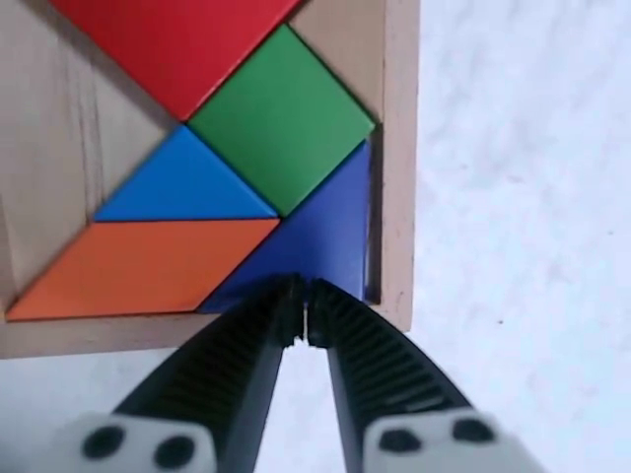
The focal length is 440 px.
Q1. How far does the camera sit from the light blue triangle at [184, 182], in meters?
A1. It's about 0.114 meters away.

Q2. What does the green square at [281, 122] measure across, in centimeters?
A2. About 3.4 centimeters, judging by the image.

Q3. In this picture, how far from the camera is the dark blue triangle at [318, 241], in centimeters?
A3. Around 12.2 centimeters.

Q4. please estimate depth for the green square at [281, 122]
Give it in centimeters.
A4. Estimated at 11.3 centimeters.

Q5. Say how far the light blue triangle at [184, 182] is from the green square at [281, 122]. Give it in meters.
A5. roughly 0.029 meters

